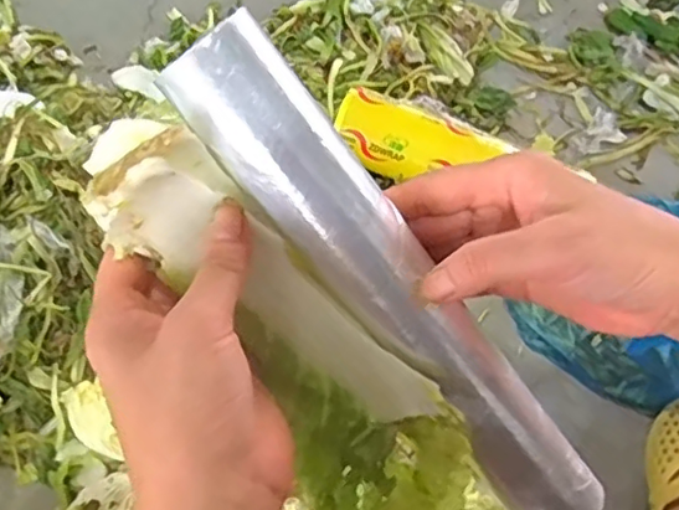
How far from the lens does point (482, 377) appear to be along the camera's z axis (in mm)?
338

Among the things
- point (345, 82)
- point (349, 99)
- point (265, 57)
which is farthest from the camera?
point (345, 82)

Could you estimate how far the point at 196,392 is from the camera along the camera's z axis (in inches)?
9.16

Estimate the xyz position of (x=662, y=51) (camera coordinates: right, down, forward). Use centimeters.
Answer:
(51.0, -32.2, 111.2)

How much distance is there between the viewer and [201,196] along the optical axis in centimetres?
27.9

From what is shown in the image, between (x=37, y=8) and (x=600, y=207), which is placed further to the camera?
(x=37, y=8)

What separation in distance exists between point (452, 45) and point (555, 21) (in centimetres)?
20.7

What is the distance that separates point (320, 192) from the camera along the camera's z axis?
0.293m

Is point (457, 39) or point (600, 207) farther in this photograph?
point (457, 39)

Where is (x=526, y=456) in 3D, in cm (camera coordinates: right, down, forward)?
(9.6, 10.3, 35.6)

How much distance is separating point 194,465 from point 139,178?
0.103 meters

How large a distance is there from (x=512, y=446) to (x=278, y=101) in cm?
20.7

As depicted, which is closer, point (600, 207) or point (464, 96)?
point (600, 207)

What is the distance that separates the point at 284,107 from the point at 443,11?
912 mm

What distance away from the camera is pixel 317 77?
0.994 metres

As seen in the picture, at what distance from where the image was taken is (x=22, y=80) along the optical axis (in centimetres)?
99.8

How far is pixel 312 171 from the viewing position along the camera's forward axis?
11.42 inches

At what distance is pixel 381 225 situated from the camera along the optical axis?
1.001 feet

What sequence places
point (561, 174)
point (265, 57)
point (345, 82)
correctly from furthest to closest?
point (345, 82) > point (561, 174) > point (265, 57)

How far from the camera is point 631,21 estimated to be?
113.6cm

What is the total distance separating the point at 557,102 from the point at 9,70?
0.797 metres

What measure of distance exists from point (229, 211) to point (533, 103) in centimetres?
87.8

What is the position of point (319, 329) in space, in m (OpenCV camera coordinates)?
(-0.009, 0.032, 0.301)
